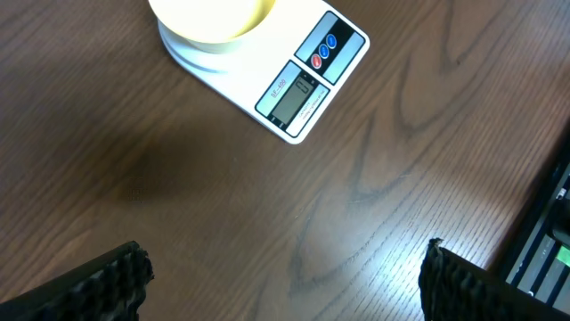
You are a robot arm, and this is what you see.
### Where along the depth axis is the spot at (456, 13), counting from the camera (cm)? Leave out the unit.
34.8

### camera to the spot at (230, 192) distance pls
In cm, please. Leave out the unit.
31.3

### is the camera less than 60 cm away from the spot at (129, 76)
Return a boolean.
True

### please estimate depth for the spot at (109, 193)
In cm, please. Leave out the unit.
30.9

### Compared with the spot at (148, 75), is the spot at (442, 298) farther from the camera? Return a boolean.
False

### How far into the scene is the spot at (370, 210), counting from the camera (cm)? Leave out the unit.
31.5

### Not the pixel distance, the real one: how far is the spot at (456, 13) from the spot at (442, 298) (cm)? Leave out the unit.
37.6

